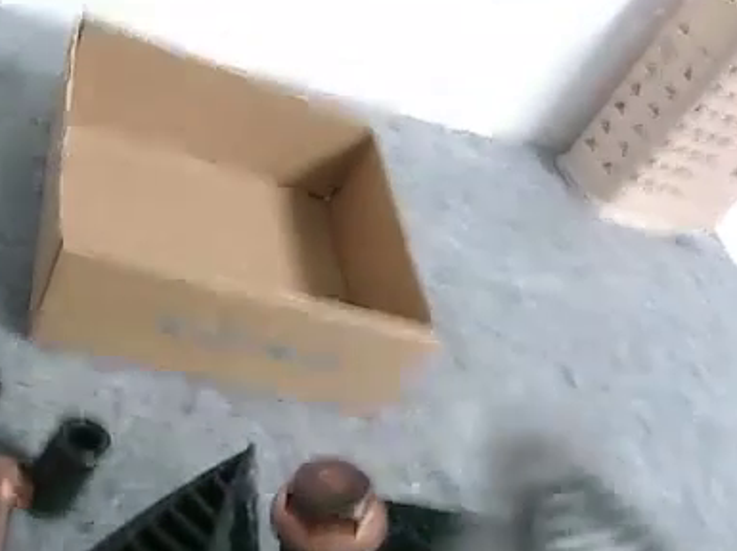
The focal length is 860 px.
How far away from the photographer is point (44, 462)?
0.812 ft

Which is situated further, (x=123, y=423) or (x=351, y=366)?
(x=351, y=366)

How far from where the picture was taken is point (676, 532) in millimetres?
421

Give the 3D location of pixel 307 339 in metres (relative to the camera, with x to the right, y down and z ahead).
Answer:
(-0.024, 0.025, 0.334)

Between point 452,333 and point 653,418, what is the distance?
0.428 feet

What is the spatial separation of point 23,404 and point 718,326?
1.609 ft

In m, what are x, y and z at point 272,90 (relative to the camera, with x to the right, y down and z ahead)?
(-0.047, -0.090, 0.428)

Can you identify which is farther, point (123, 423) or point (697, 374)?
point (697, 374)

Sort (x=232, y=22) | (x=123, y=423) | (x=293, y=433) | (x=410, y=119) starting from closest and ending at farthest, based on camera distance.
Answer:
(x=123, y=423)
(x=293, y=433)
(x=232, y=22)
(x=410, y=119)

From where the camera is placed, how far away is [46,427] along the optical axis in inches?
10.99

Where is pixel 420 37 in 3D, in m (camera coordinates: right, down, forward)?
(0.032, -0.152, 0.571)

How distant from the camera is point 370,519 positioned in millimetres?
145

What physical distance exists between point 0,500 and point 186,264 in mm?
153

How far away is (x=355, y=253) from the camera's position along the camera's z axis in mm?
432

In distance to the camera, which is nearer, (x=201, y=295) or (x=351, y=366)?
(x=201, y=295)

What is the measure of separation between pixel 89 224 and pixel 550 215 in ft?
1.151

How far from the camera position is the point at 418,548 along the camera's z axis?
0.535ft

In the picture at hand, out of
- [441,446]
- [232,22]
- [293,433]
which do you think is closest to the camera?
[293,433]

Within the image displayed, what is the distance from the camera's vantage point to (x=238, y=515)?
119 millimetres

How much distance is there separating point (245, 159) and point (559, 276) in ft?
0.717

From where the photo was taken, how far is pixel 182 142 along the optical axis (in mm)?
434

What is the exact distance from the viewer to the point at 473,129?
64.7cm

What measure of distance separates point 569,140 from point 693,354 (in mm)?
208
